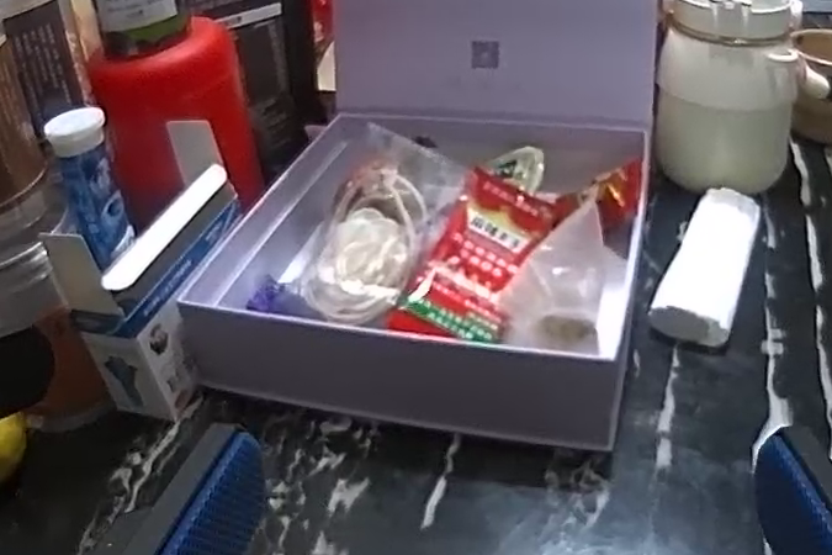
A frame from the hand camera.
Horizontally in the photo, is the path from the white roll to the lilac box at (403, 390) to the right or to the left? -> left
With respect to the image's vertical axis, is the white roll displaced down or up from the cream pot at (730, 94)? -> down
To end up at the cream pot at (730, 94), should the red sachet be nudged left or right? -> right
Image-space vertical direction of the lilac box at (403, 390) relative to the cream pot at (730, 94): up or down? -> down
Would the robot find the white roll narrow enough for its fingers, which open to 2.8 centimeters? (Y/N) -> N
